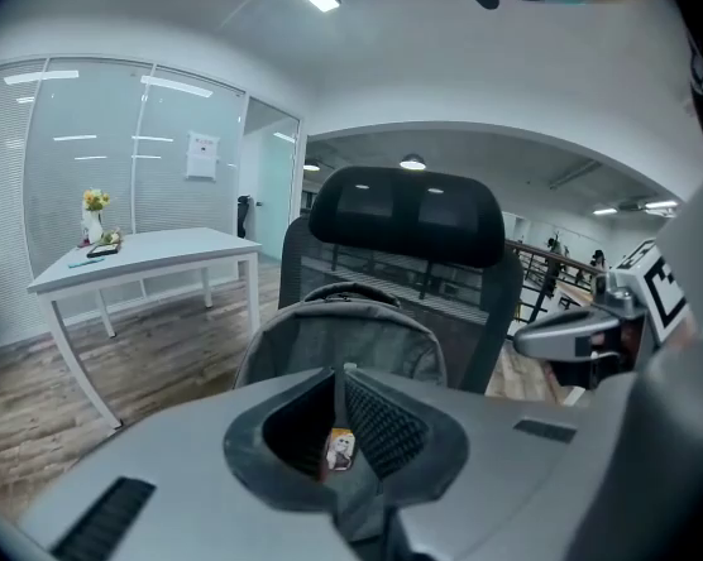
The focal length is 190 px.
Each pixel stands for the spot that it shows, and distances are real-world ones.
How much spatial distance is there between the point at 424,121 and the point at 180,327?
311.2 centimetres

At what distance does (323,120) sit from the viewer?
2272mm

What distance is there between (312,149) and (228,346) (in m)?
4.562

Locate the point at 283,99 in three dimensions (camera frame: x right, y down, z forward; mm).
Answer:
(-894, -2471, 1884)

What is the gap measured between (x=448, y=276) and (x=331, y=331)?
0.253 meters

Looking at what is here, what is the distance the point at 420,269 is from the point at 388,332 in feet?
0.535

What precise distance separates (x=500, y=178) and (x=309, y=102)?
3.222 metres

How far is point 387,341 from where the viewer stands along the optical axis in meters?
0.267

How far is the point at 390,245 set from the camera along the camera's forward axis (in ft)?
1.202

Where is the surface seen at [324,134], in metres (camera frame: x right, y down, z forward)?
(-0.381, -2.154, 2.363)

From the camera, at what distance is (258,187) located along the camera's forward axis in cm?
298.1

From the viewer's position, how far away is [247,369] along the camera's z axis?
0.641ft

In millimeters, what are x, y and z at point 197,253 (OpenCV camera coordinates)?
(-620, -106, 636)

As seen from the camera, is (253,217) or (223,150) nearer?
(223,150)

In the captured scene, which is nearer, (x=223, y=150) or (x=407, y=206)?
(x=407, y=206)

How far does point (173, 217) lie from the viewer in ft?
4.641

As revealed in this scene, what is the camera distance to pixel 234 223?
6.682ft

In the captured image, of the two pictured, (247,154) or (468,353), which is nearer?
(468,353)

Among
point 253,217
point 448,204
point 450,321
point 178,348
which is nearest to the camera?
point 448,204

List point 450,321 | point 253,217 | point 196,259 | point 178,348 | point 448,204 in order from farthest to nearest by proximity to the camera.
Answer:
point 253,217 > point 178,348 > point 196,259 > point 450,321 > point 448,204

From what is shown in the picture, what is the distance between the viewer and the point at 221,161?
1.628 meters

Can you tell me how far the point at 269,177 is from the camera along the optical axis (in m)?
2.778

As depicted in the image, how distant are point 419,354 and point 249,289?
95.5 cm
